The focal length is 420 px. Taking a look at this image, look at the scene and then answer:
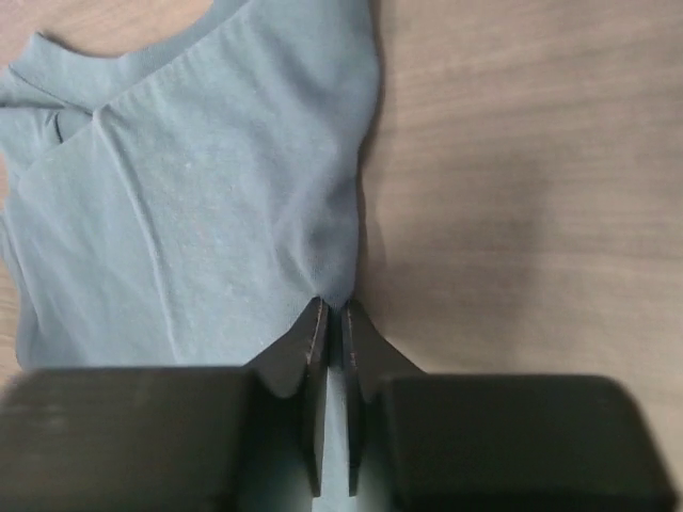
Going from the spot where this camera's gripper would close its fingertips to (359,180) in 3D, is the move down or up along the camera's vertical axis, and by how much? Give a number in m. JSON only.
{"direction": "up", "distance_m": 0.043}

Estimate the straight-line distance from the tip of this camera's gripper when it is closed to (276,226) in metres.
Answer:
0.04

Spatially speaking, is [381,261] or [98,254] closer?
[381,261]

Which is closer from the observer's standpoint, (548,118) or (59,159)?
(548,118)

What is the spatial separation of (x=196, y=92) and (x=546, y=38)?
123 mm

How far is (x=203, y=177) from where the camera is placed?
17.0cm

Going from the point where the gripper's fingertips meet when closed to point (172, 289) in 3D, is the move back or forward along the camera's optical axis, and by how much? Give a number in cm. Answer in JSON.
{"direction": "forward", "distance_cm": 4.5}

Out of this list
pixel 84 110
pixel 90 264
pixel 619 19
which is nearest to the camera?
pixel 619 19

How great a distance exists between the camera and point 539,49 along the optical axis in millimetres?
106

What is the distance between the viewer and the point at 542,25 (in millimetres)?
105

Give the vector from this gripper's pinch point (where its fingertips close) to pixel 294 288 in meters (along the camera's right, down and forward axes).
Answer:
(-0.016, -0.006, 0.007)

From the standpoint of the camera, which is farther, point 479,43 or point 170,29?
point 170,29

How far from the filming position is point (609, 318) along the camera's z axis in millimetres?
111

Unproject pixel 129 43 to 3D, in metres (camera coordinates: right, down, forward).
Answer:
(-0.093, -0.093, 0.181)

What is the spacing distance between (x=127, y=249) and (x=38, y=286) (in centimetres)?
10.6

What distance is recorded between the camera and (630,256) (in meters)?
0.10

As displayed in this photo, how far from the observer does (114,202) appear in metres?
0.20

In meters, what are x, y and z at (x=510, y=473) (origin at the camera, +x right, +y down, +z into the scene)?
(0.012, 0.016, 0.030)

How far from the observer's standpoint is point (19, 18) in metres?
0.22

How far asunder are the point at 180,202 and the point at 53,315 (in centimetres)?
15.4

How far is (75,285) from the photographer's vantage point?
243mm

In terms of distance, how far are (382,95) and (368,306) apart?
70 millimetres

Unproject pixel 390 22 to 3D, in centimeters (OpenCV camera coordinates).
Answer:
(1.4, -6.9, 12.3)

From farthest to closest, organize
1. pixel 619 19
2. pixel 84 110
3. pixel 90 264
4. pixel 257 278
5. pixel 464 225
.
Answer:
pixel 90 264
pixel 84 110
pixel 257 278
pixel 464 225
pixel 619 19

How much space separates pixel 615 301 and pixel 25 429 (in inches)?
4.86

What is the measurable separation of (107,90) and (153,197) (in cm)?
5.5

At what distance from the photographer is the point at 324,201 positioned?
139 mm
